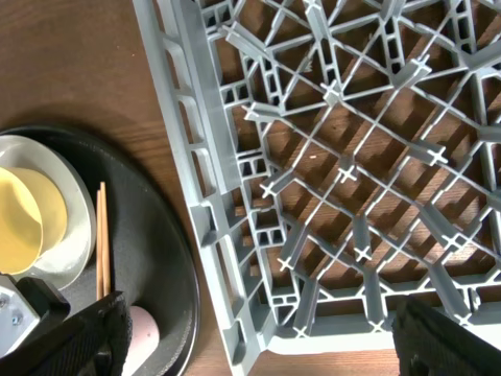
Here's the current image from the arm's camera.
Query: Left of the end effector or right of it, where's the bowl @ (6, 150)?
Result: Left.
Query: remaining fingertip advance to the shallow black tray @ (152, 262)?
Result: 23.5 cm.
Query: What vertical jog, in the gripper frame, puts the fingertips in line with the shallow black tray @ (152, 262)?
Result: 16.2 cm down.
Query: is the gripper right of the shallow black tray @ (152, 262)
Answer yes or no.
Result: Yes.
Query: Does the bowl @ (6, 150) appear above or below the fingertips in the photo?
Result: Above.
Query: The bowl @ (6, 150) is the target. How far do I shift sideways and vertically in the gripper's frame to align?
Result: 29.4 cm left, 5.2 cm down.
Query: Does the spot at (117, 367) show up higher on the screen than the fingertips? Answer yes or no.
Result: No.
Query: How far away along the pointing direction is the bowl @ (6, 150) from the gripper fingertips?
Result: 29.6 cm.
